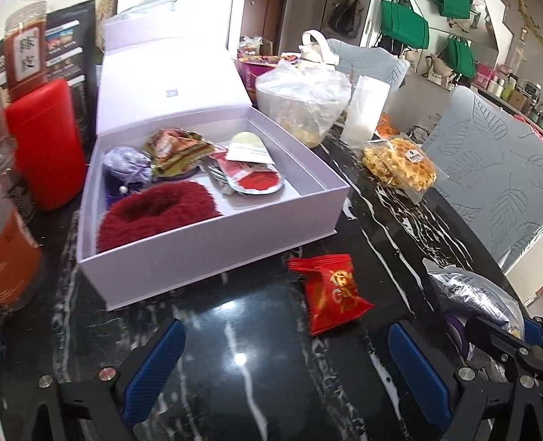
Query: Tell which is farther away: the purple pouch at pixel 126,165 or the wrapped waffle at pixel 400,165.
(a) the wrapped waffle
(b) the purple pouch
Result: (a)
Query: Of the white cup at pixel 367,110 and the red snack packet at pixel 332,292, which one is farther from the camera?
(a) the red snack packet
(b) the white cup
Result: (b)
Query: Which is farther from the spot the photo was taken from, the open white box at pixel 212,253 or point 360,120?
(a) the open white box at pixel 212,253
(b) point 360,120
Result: (b)
